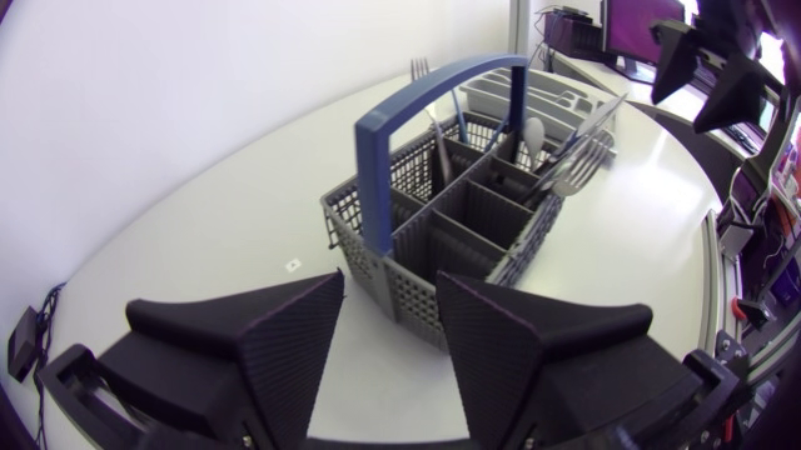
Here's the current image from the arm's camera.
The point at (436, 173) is 7.2 cm above the table.
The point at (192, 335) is 23.1 cm above the table.
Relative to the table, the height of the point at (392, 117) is 20.7 cm.
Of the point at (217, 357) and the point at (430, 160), the point at (430, 160) is lower.
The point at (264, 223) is 0.0 cm above the table.
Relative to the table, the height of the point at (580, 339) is 22.7 cm.
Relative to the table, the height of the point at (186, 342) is 23.0 cm.
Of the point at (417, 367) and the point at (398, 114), the point at (417, 367) is lower.
